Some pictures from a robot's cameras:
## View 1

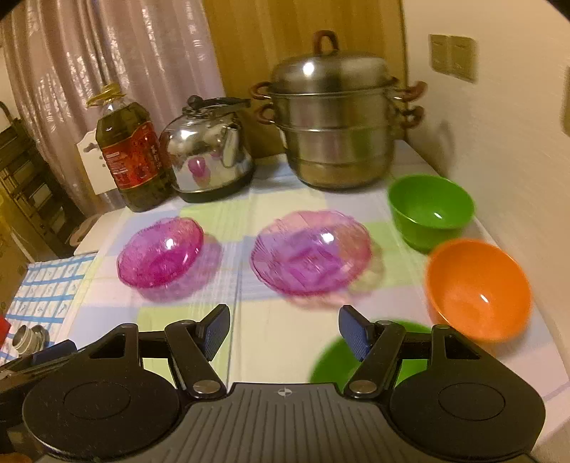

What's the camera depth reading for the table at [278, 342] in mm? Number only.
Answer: 340
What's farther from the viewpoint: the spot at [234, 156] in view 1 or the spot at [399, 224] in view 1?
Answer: spot at [234, 156] in view 1
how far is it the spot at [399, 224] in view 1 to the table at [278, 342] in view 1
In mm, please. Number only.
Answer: 254
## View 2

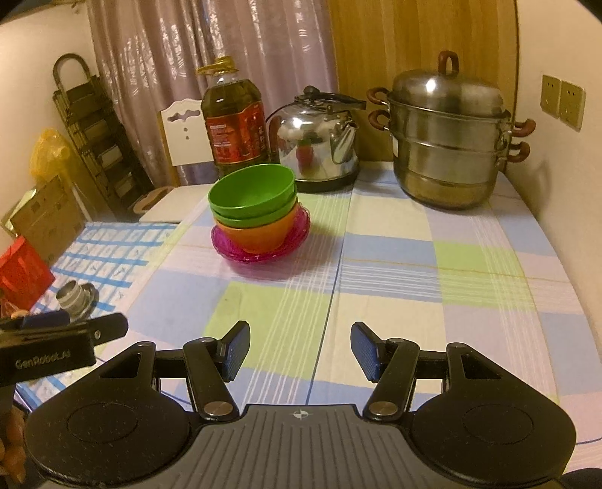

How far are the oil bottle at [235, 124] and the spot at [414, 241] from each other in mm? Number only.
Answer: 490
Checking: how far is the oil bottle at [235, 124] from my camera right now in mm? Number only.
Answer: 620
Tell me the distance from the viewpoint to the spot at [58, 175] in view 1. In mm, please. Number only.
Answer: 1637
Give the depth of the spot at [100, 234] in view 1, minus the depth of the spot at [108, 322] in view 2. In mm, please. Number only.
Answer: 1104
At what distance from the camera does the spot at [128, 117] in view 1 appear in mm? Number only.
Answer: 518
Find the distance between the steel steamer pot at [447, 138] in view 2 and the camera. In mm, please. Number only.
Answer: 448
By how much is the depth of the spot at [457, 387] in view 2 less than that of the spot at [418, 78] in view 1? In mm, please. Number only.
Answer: 477
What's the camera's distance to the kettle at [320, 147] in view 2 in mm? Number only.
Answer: 613
